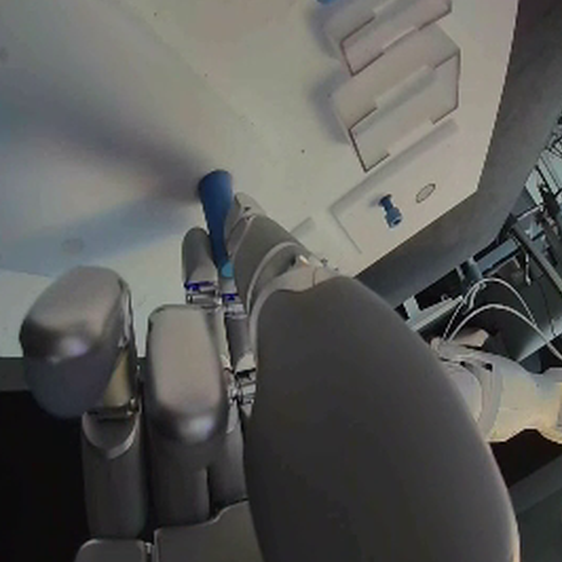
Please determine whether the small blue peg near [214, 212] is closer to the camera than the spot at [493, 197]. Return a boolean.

true

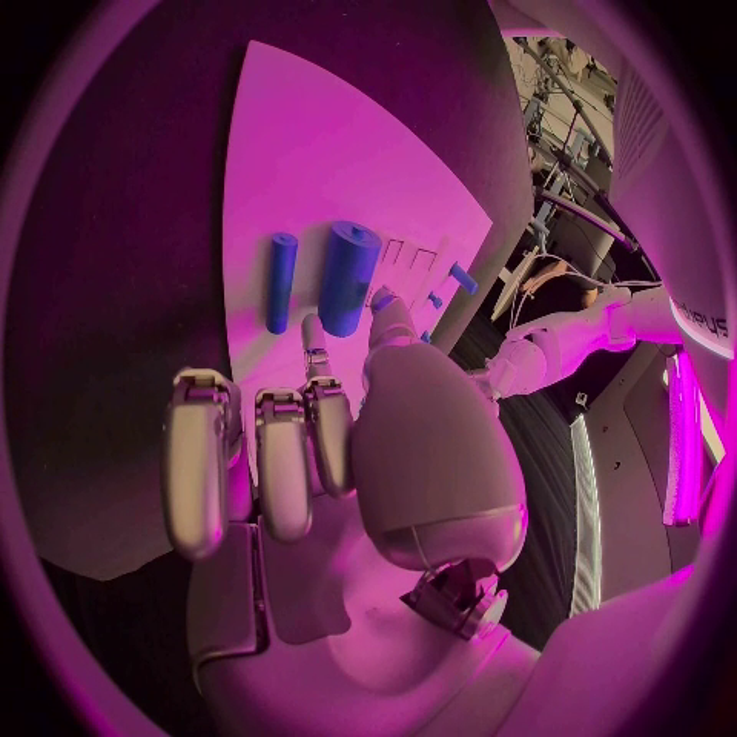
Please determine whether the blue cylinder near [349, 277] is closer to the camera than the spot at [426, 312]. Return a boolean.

true

